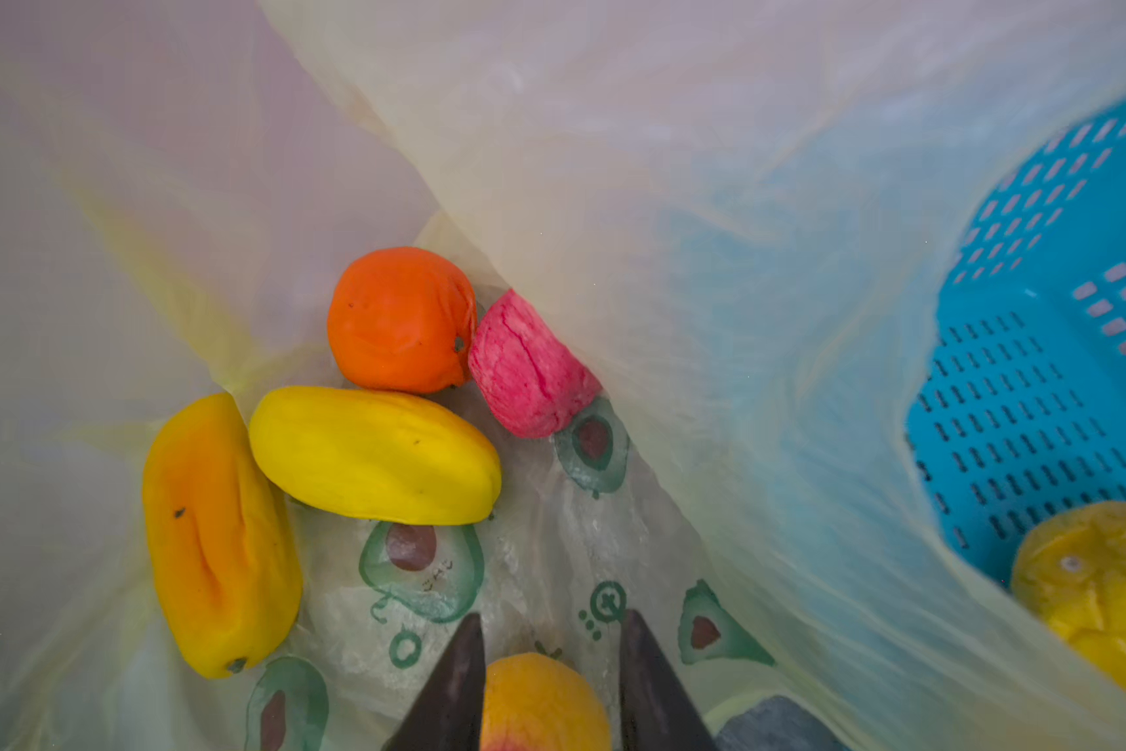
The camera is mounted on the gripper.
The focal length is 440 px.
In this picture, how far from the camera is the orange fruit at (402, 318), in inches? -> 8.2 inches.
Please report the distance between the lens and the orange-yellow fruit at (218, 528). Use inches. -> 7.8 inches.
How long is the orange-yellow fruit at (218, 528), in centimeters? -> 12.0 centimeters.
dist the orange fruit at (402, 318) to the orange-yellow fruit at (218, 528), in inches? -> 4.7 inches.
